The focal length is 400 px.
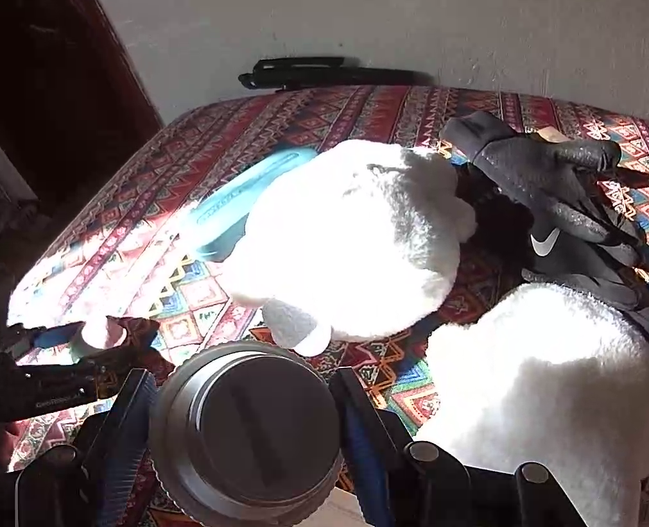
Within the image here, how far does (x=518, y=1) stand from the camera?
442mm

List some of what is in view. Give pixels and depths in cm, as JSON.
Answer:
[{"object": "metal tin", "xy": [245, 436], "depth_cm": 9.0}]

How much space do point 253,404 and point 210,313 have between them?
25.2cm

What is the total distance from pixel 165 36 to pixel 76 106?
0.720 m

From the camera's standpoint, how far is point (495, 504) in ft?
0.214

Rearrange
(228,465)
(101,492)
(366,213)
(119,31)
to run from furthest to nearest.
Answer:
(119,31) > (366,213) > (228,465) > (101,492)

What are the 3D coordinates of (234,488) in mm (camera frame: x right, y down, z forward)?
(-20, 55, 83)

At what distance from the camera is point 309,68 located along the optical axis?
63.2cm

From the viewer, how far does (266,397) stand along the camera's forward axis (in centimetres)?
9.7

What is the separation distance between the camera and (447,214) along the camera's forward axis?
27.7cm

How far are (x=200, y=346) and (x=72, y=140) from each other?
55.13 inches

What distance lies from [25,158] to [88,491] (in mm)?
1856

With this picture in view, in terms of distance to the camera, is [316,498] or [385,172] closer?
[316,498]

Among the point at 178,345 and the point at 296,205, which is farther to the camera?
the point at 178,345

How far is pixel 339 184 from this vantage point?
261mm

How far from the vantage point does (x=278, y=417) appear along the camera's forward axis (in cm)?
9.6

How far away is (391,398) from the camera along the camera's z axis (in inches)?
10.13

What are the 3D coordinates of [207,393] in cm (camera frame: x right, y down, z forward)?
(-2.8, 3.3, 9.1)
